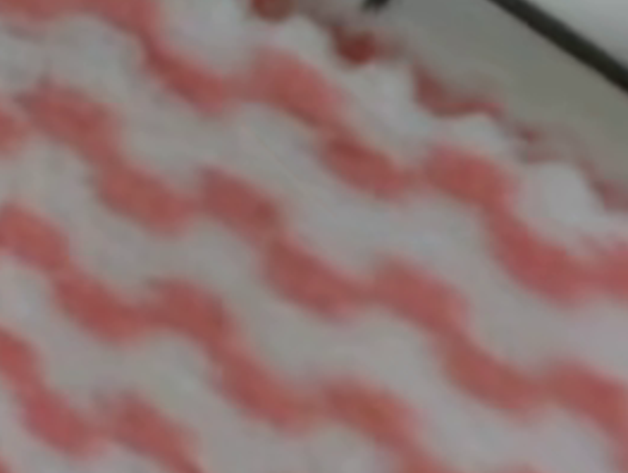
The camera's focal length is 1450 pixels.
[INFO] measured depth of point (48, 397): 18.2 centimetres
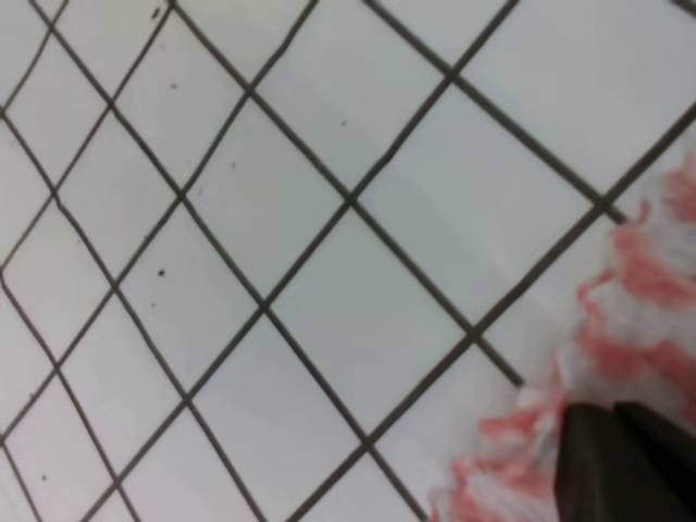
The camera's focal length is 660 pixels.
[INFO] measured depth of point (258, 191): 18.8 centimetres
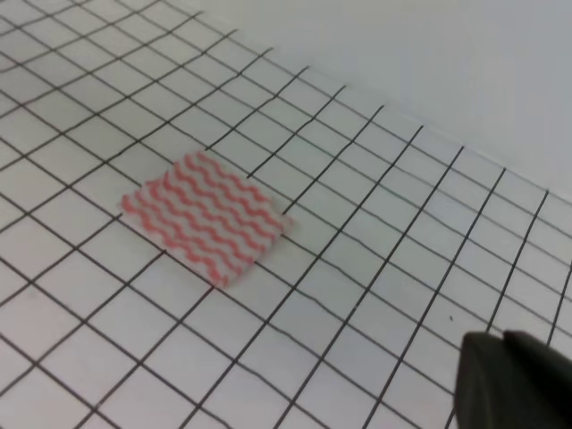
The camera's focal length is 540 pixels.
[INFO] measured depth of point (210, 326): 37.3 centimetres
